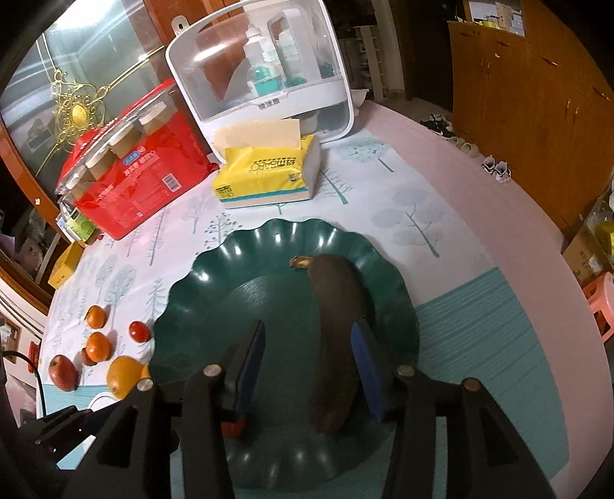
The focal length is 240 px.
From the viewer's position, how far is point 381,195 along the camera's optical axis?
25.9cm

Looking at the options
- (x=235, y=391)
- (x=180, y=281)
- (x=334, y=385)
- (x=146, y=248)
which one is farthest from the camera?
(x=146, y=248)

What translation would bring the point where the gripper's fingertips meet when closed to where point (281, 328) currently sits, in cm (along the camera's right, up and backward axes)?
(-2.3, -1.8, -6.3)

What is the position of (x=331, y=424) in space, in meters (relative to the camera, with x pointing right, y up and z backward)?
(0.015, -0.101, -0.122)

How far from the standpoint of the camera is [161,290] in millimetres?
269

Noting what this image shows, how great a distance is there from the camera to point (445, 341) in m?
0.154

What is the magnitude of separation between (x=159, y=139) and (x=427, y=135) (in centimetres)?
45.7

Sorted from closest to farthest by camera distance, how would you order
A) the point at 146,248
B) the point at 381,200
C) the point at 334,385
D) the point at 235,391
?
the point at 235,391 → the point at 334,385 → the point at 381,200 → the point at 146,248

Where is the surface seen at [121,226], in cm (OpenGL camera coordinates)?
(-39.5, 8.0, -37.8)

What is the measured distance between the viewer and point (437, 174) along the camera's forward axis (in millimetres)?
258

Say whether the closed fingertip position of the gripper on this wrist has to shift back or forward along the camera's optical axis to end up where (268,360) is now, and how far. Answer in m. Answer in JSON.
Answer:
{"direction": "forward", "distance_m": 0.049}

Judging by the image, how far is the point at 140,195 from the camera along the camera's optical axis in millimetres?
354

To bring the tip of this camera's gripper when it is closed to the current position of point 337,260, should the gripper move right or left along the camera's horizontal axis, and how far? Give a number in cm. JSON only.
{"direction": "right", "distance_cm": 2.2}

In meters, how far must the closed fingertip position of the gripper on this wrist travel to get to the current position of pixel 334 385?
0.042

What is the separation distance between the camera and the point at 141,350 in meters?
0.222

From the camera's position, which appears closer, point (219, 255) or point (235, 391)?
point (235, 391)

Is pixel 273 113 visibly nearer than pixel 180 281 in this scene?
No

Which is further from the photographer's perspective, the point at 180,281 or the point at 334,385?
the point at 180,281

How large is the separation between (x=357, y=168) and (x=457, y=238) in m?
0.167

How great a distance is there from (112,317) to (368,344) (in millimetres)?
384

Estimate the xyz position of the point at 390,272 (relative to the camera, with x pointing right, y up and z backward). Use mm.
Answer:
(63, -6, -172)

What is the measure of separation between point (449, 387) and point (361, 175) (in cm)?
27.6

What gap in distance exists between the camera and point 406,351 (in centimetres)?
13.9

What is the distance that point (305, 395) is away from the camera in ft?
0.510

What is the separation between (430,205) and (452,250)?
6.4cm

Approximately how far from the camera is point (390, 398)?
6.1 cm

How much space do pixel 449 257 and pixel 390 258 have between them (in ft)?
0.194
